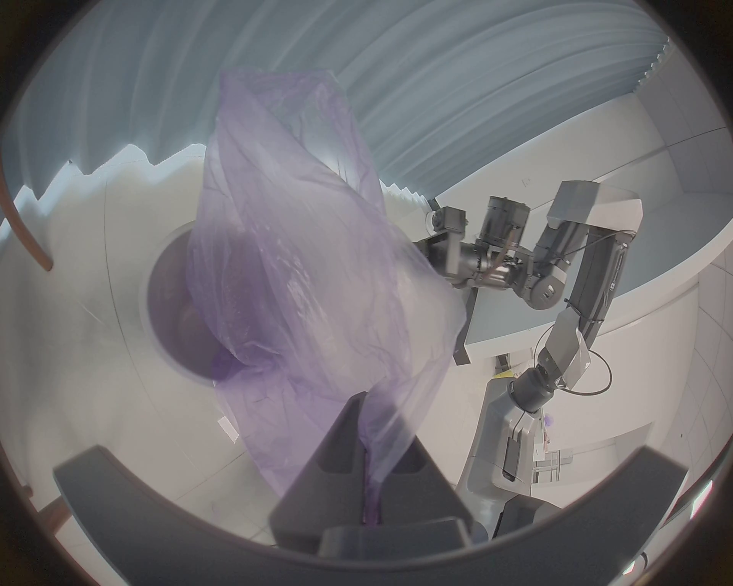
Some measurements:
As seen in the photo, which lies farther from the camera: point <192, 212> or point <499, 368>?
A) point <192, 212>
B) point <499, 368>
B) point <499, 368>
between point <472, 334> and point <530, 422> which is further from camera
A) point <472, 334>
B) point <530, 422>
A) point <472, 334>
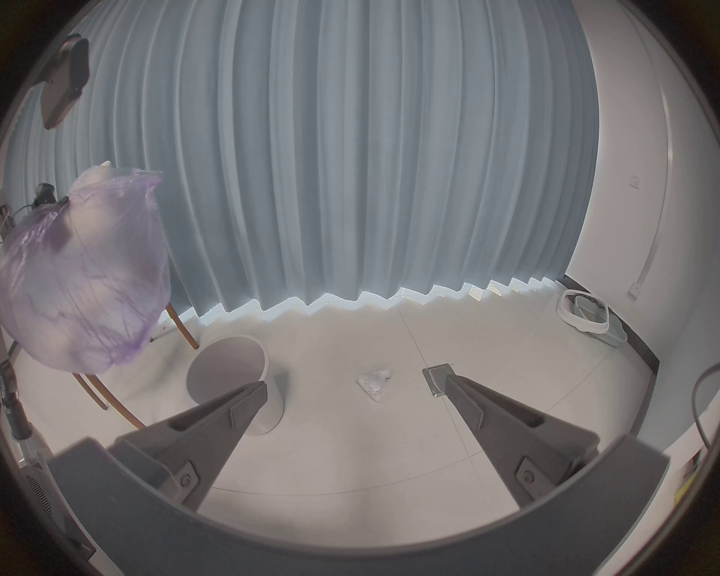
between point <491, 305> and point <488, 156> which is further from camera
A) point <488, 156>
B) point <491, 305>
B) point <491, 305>
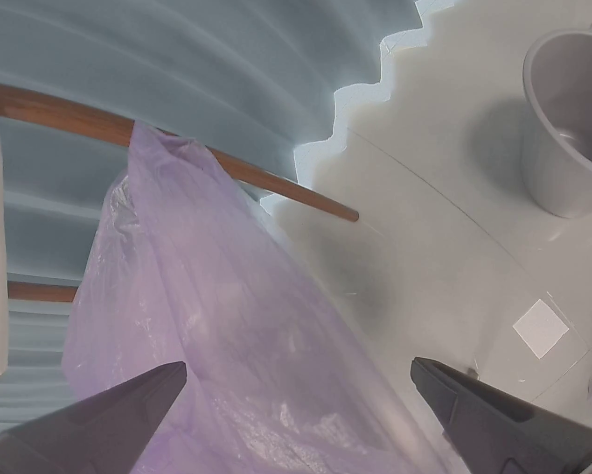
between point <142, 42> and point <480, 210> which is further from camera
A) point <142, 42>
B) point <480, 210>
B) point <480, 210>
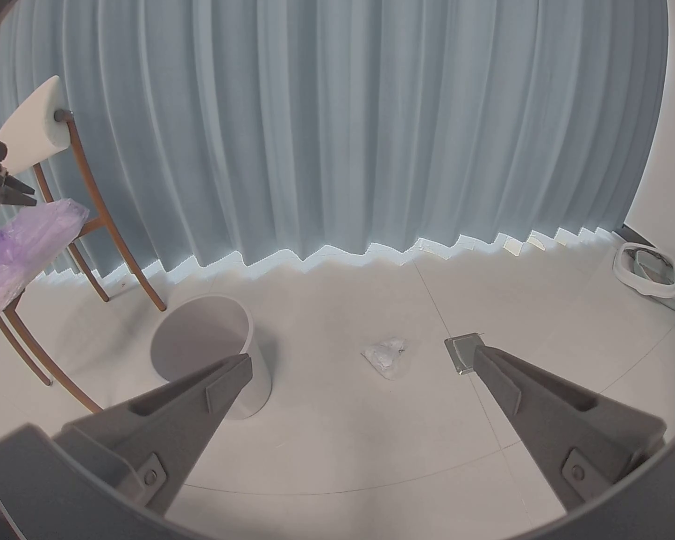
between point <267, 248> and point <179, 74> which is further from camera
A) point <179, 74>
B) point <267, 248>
B) point <267, 248>
